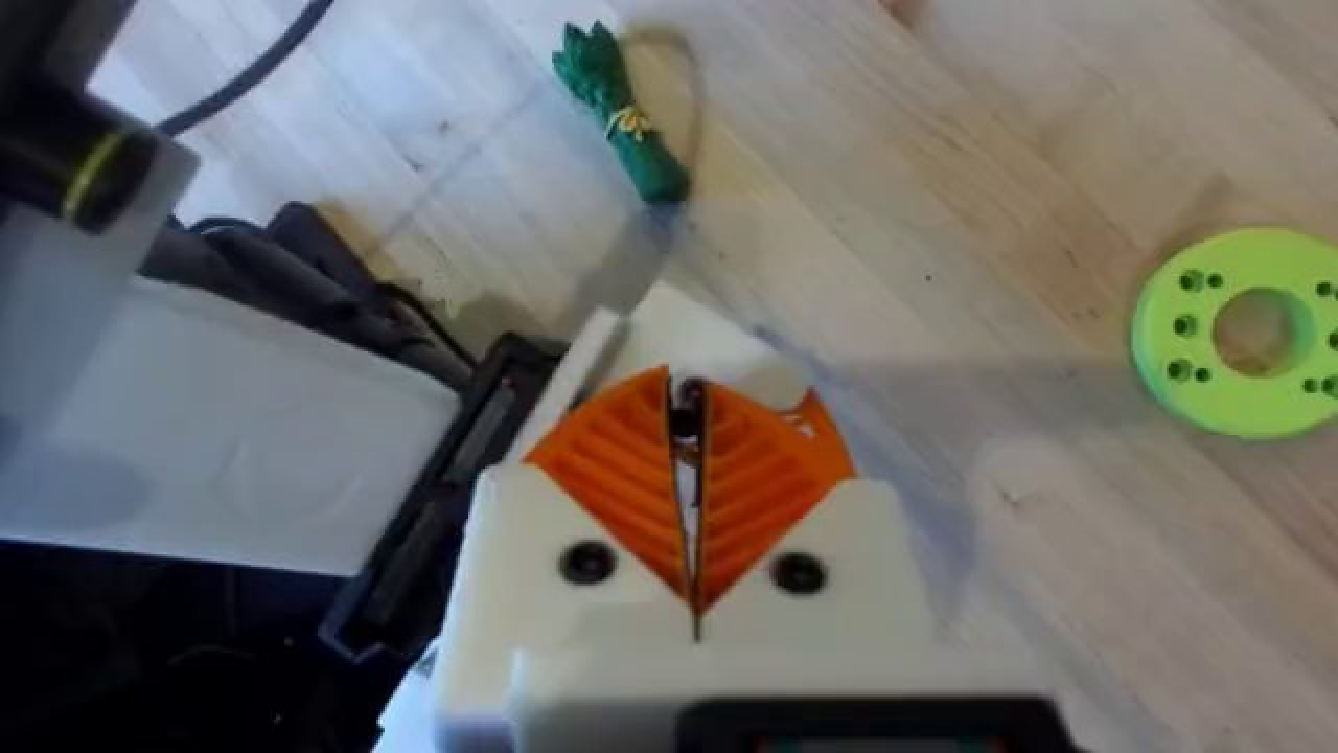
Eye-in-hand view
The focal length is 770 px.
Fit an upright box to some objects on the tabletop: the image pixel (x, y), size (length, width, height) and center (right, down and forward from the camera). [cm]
1. green tied bundle: [592, 65]; [9.8, 3.1, 2.6]; [-2.1, -12.7, 38.0] cm

